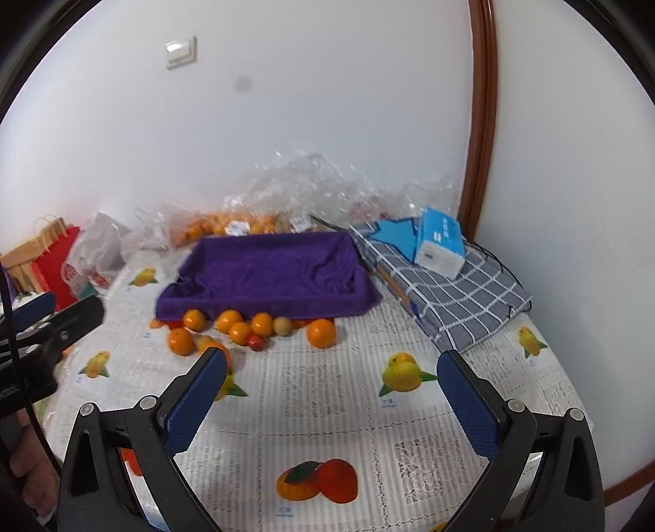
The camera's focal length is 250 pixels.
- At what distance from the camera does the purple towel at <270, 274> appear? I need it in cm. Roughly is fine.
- The camera is 46 cm from the purple towel at <270, 274>.
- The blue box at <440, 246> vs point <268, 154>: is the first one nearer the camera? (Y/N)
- Y
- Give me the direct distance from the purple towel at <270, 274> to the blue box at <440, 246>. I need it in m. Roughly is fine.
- Roughly 0.31 m in a straight line.
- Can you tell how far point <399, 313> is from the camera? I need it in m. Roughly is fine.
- Roughly 0.39 m from the viewpoint.
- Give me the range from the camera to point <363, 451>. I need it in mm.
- Estimated at 225 mm.
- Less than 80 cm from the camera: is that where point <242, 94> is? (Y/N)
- Y
